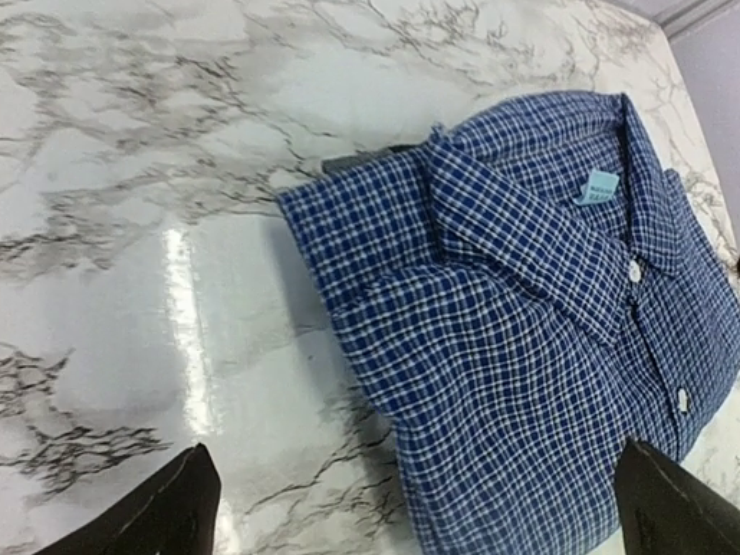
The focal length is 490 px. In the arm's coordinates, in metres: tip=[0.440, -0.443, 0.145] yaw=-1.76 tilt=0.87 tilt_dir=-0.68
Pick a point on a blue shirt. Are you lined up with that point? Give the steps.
Blue shirt: at (526, 329)
Where the gripper would land if it went straight down: (277, 425)
Offset right in the picture ≈ 0.078 m
Offset up in the picture ≈ 0.039 m
Picture right, in the arm's axes = (cos(yaw), sin(yaw)) = (cos(-1.76), sin(-1.76)) = (-0.188, -0.982)
Picture up, in the arm's axes = (-sin(yaw), cos(yaw)) = (0.982, -0.188)
Move = offset right * picture right + offset up * picture up = 0.078 * (-0.188, -0.982) + 0.039 * (0.982, -0.188) = (0.024, -0.084) m
Target = tip + move = (0.440, -0.443) + (0.024, -0.084) = (0.464, -0.527) m
Length of the move = sqrt(0.024^2 + (-0.084)^2) = 0.087 m
Lined up (within 0.02 m)? 0.087 >= 0.02, so no
